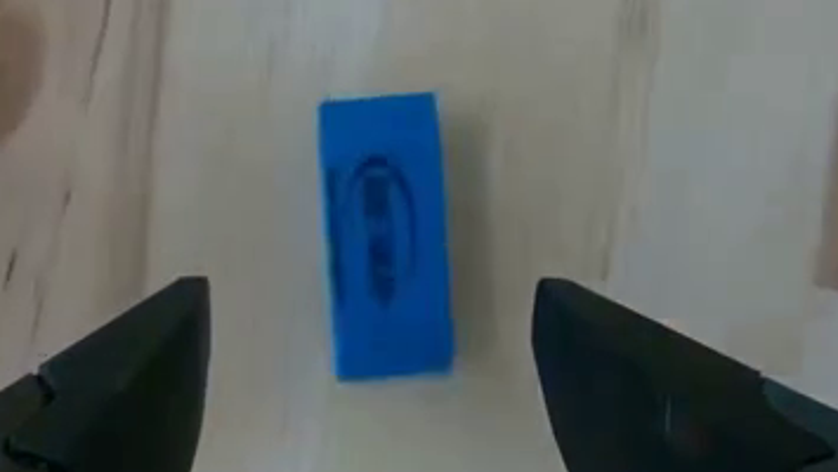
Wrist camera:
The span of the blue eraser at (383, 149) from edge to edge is 2.1 cm.
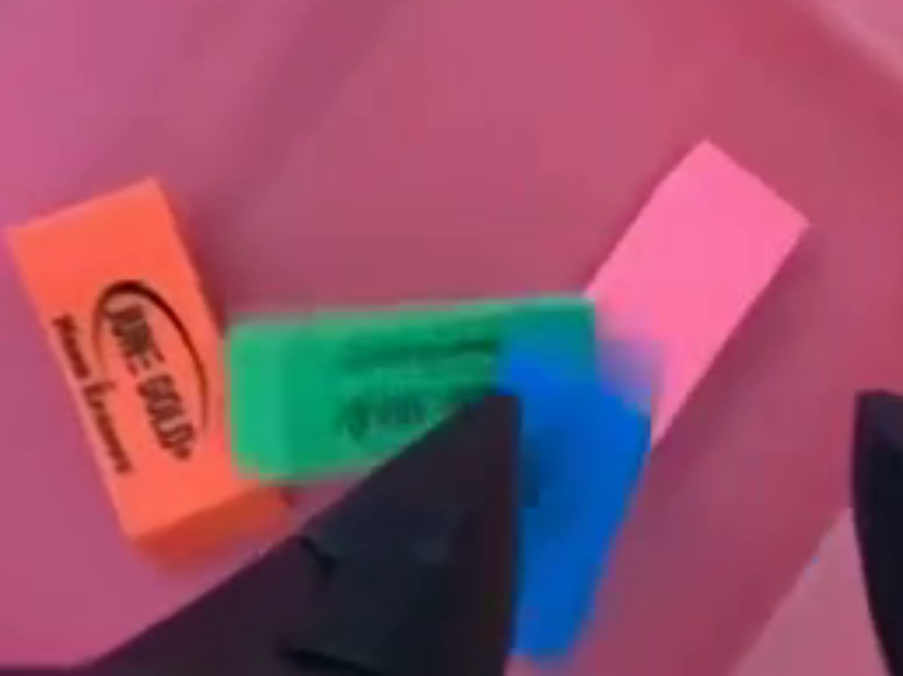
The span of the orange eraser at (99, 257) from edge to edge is 2.0 cm.
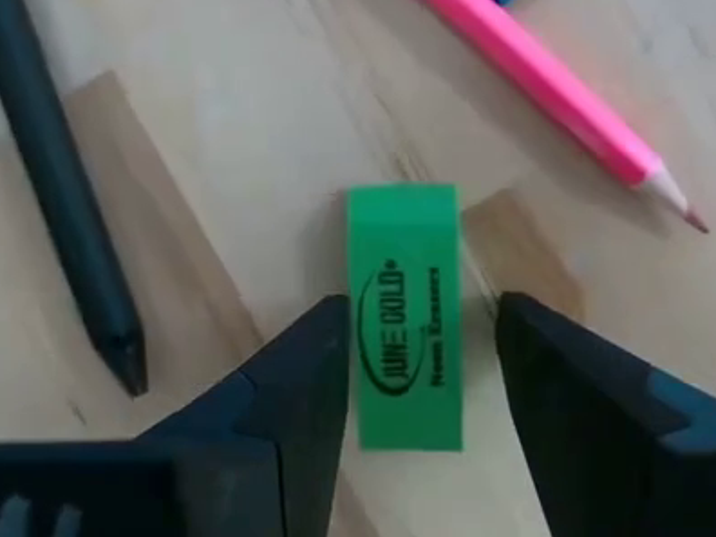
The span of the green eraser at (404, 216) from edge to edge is 1.7 cm.
